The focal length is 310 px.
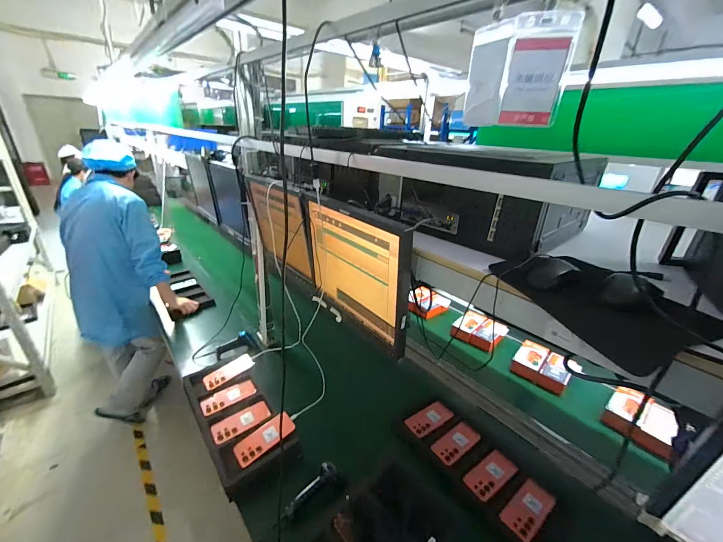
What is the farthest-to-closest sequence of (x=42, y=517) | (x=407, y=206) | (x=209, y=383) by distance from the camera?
(x=42, y=517), (x=209, y=383), (x=407, y=206)

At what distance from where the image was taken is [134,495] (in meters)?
1.51

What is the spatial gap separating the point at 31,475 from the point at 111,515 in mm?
569

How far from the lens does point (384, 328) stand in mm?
736

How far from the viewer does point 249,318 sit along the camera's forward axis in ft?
5.24

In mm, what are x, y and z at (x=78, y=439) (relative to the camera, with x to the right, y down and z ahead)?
(-1648, 981, 1814)

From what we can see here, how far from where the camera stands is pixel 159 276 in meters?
1.64

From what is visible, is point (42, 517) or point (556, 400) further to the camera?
point (42, 517)

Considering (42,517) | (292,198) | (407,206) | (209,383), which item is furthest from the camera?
(42,517)

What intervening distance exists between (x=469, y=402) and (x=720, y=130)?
1.50 meters

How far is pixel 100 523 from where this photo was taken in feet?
4.64

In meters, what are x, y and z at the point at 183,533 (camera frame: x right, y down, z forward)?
(-0.782, 1.157, 1.369)

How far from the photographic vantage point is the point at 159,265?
1.63m

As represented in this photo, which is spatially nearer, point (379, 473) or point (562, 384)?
point (379, 473)

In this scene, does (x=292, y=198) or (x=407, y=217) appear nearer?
(x=407, y=217)

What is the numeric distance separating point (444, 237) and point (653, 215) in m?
0.42

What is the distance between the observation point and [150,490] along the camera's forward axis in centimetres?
153.2

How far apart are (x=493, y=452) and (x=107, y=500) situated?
5.906 ft

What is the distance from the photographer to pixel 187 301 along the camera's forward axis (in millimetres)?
1660

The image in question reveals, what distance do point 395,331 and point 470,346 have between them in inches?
36.13

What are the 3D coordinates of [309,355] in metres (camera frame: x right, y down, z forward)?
(-0.200, 0.328, 1.208)

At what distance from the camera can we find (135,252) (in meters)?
1.58

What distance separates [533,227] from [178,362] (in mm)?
1432
